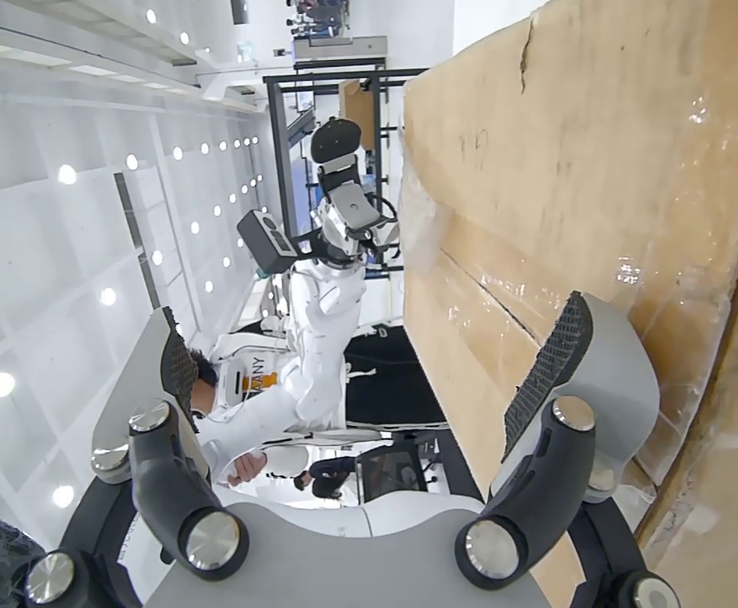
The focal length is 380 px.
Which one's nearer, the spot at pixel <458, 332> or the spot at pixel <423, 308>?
The spot at pixel <458, 332>.
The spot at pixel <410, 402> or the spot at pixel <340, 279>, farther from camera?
The spot at pixel <410, 402>.
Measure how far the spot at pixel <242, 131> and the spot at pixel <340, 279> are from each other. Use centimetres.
724.6 cm.
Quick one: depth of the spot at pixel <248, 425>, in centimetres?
73.5 cm.
